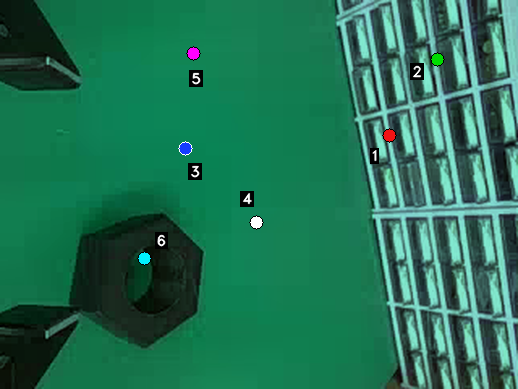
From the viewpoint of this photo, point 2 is 50.4 centimetres away.
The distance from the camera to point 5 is 36.3 centimetres.
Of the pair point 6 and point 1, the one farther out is point 1.
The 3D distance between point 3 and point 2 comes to 38.9 centimetres.
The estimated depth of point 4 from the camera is 40.8 centimetres.
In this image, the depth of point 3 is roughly 34.3 centimetres.
